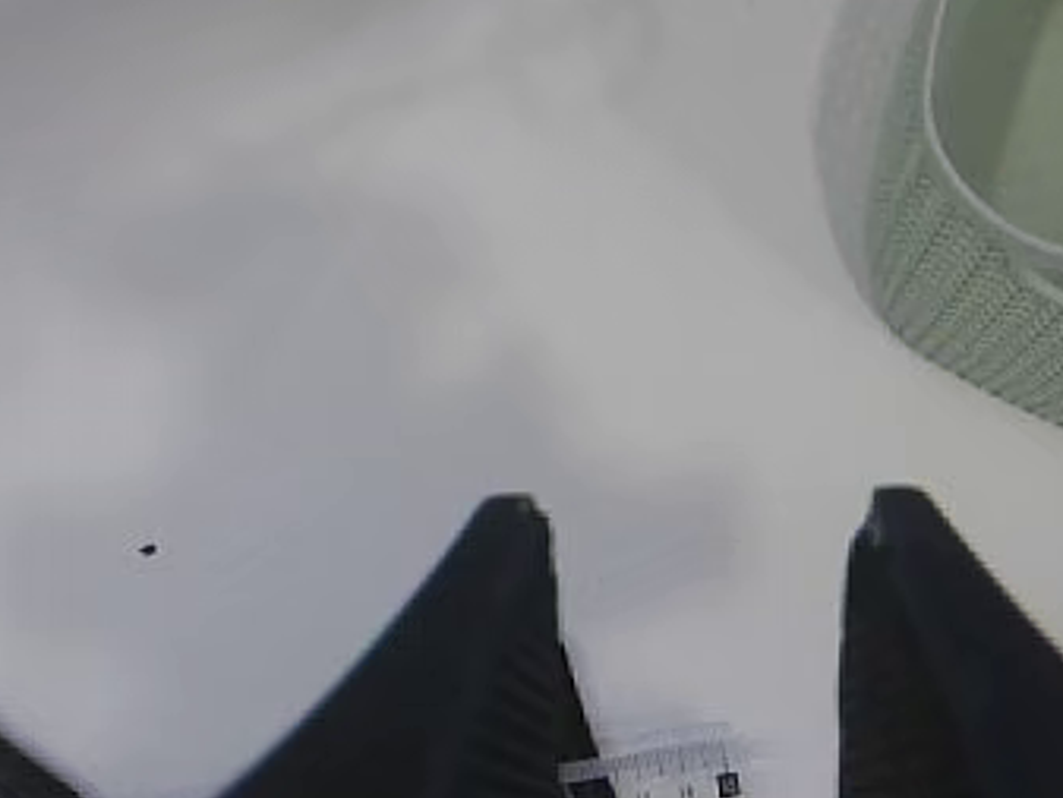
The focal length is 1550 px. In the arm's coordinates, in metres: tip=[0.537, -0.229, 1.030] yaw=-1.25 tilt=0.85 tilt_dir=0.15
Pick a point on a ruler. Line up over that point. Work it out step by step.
Ruler: pixel (686, 786)
Where the gripper would land: (461, 772)
Gap right in the picture ≈ 0.048 m
Gap up in the picture ≈ -0.003 m
Picture right, in the arm's axes = (cos(yaw), sin(yaw)) = (cos(-1.25), sin(-1.25)) = (0.315, -0.949)
Picture up, in the arm's axes = (-sin(yaw), cos(yaw)) = (0.949, 0.315)
Move = gap right × picture right + gap up × picture up = 0.048 × (0.315, -0.949) + (-0.003) × (0.949, 0.315) = (0.012, -0.046) m
Goal = tip + move = (0.537, -0.229) + (0.012, -0.046) = (0.549, -0.275) m
Length of the move = √(0.012² + (-0.046)²) = 0.048 m
Already lined up (within 0.02 m)? 0.048 ≥ 0.02, so no
